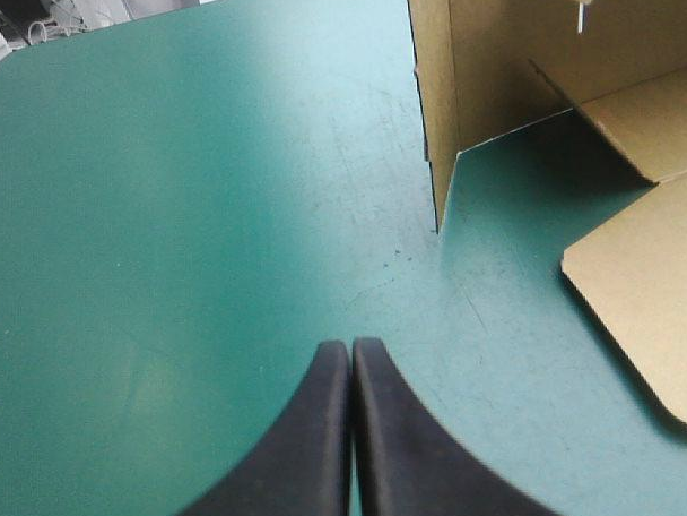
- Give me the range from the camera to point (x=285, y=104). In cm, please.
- about 48.9 centimetres
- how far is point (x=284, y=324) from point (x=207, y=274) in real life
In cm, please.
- about 7.3 centimetres
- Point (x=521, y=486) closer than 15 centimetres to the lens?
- no
